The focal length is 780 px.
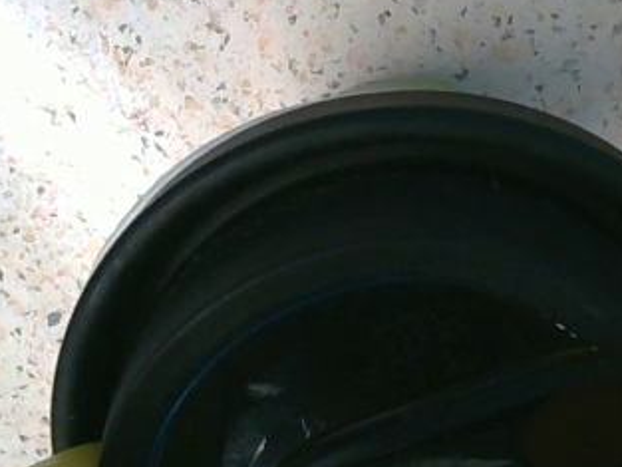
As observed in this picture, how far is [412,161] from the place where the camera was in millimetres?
89

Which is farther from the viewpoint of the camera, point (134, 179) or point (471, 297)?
point (134, 179)

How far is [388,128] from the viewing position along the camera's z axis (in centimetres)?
8.8

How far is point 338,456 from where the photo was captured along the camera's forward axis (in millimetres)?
90

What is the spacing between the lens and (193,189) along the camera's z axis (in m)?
0.093

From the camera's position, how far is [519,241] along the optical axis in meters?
0.081

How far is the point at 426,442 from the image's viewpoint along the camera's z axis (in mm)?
90

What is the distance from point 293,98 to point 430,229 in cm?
12.6

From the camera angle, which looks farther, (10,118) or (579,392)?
(10,118)

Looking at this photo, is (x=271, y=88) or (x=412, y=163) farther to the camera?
(x=271, y=88)

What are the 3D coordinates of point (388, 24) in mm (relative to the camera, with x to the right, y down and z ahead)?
(20, -52, 192)

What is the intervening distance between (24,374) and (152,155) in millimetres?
77

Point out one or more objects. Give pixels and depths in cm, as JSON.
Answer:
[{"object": "black lid", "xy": [408, 396], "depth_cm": 8.8}]

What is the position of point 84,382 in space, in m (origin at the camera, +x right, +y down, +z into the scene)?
(-0.027, 0.018, 0.099)

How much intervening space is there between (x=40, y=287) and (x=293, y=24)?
0.101 m

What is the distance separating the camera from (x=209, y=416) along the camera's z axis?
0.289ft

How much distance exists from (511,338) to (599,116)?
0.418 ft

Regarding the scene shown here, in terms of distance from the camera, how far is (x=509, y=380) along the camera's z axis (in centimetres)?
8.5
